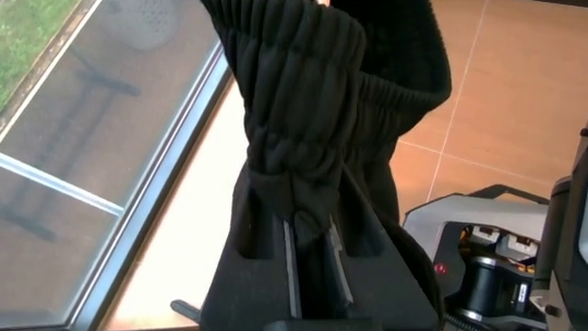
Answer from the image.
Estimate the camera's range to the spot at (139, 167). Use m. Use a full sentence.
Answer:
The camera is separated from the spot at (139, 167) by 1.40 m.
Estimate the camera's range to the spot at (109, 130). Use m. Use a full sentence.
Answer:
The camera is separated from the spot at (109, 130) by 1.22 m.
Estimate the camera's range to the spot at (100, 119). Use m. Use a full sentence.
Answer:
The camera is separated from the spot at (100, 119) by 1.16 m.
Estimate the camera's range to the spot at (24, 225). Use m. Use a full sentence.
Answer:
The camera is separated from the spot at (24, 225) by 1.02 m.
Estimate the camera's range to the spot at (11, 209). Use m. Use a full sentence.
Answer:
The camera is separated from the spot at (11, 209) by 0.96 m.
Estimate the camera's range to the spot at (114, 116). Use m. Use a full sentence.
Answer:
The camera is separated from the spot at (114, 116) by 1.21 m.
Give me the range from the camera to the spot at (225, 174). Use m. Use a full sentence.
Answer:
The spot at (225, 174) sits 1.42 m from the camera.
